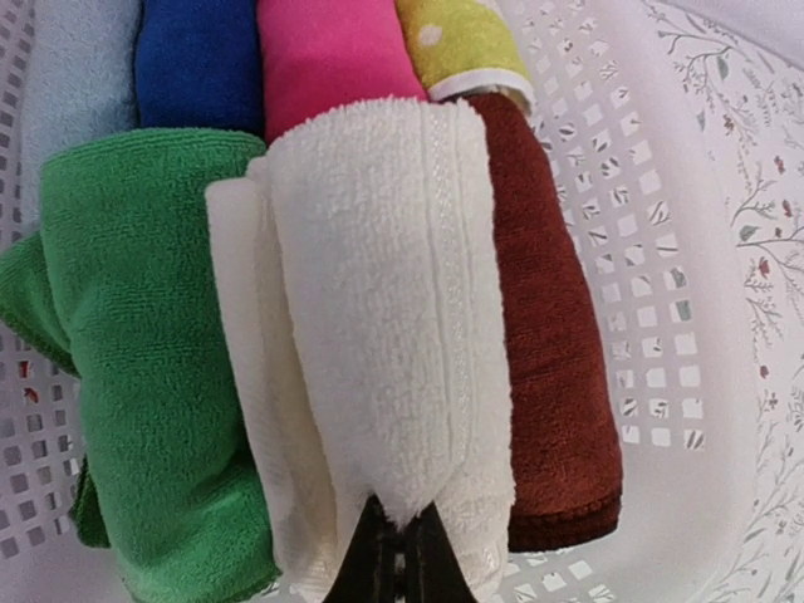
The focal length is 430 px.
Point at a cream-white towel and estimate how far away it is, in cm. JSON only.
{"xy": [381, 195], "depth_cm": 7.2}
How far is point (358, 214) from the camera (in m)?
0.07
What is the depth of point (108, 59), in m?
0.12
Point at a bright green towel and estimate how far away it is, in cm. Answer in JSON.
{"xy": [171, 476], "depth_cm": 9.1}
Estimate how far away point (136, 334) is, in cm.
9.2
